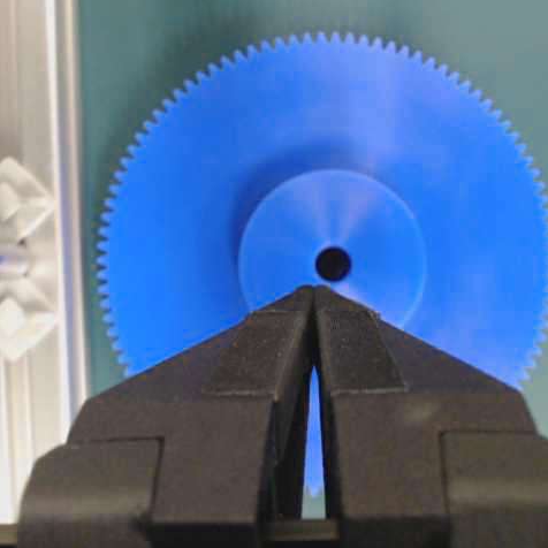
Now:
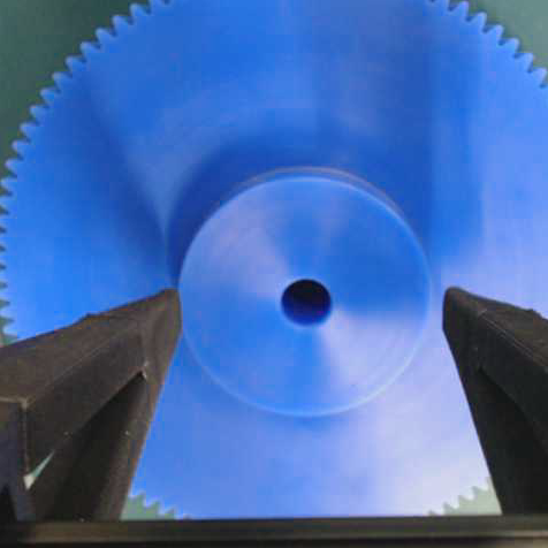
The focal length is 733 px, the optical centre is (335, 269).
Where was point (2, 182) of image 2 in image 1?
[116, 175]
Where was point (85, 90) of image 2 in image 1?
[183, 113]
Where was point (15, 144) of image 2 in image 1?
[129, 148]
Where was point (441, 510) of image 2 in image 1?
hidden
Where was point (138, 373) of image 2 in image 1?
on the gripper
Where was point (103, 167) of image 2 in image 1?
[189, 167]
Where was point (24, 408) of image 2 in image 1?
on the gripper
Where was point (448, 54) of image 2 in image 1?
[435, 99]
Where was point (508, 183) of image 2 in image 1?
[479, 190]
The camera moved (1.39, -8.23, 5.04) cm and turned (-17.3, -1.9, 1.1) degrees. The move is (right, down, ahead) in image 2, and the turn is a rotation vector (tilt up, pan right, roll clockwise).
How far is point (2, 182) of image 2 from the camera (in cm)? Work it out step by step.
Same point in image 1: (116, 175)
Lens distortion: small
Without the rotation = (116, 175) rotated by (17.3, 1.9, -1.1) degrees = (120, -60)
Shift in y = -60 - 182 = -242 px
Pixels from centre = -60 - 269 = -329 px
Depth = (focal length × move down - pixels from centre × move ahead) / shift = (733 × (-8.23) - (-329) × 5.04) / (-242) = (-6032.59 - (-1658.16)) / (-242) = -4374.43 / (-242) = 18.1 cm
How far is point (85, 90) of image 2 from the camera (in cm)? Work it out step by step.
Same point in image 1: (183, 113)
Lens distortion: small
Without the rotation = (183, 113) rotated by (17.3, 1.9, -1.1) degrees = (186, -137)
Shift in y = -137 - 90 = -227 px
Pixels from centre = -137 - 269 = -406 px
Depth = (focal length × move down - pixels from centre × move ahead) / shift = (733 × (-8.23) - (-406) × 5.04) / (-227) = (-6032.59 - (-2046.24)) / (-227) = -3986.35 / (-227) = 17.6 cm
